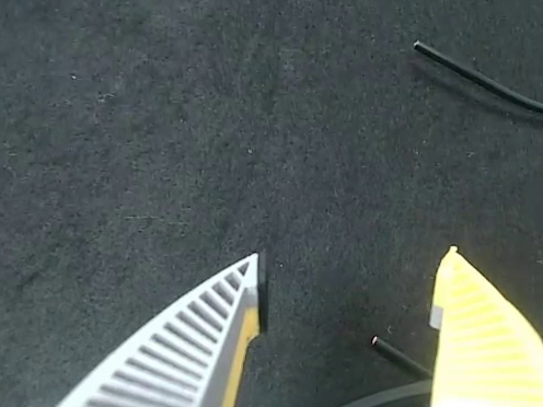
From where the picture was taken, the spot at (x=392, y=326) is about 18.9 centimetres away.
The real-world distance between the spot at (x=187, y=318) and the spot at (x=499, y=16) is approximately 21.7 centimetres.
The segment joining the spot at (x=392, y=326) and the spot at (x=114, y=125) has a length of 13.4 centimetres.
